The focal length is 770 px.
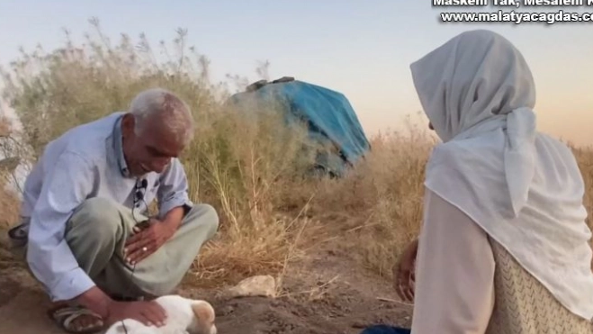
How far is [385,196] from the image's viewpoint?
633 centimetres

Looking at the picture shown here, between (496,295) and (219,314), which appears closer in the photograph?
(496,295)

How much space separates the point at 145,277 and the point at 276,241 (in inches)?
65.3

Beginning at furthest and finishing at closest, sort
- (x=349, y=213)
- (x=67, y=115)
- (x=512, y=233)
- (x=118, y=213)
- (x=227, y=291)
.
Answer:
(x=349, y=213) > (x=67, y=115) > (x=227, y=291) > (x=118, y=213) > (x=512, y=233)

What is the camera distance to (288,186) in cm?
670

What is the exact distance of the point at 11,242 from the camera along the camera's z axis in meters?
3.56

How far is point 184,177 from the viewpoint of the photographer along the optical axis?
147 inches

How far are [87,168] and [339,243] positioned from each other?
2.84 metres

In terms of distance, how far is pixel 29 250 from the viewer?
308 cm

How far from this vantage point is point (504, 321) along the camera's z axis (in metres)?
1.79

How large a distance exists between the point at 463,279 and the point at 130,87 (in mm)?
4408

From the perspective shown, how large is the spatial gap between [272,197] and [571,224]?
4.06 meters

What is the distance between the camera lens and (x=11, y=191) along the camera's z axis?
19.1 feet

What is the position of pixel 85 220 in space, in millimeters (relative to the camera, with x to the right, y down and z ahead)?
(-843, 213, 3087)

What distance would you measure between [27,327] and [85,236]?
0.58 meters

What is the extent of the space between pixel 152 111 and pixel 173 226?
64cm

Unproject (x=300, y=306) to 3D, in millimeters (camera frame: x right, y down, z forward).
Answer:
(23, 705, 3880)

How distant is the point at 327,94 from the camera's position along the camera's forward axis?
8.52 meters

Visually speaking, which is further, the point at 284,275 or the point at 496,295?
the point at 284,275

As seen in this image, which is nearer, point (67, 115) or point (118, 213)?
point (118, 213)

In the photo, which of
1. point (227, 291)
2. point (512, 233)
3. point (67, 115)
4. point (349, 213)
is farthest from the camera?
point (349, 213)

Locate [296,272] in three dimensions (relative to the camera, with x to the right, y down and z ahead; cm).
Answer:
(0, 65, 477)

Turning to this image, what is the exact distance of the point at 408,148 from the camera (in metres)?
6.69
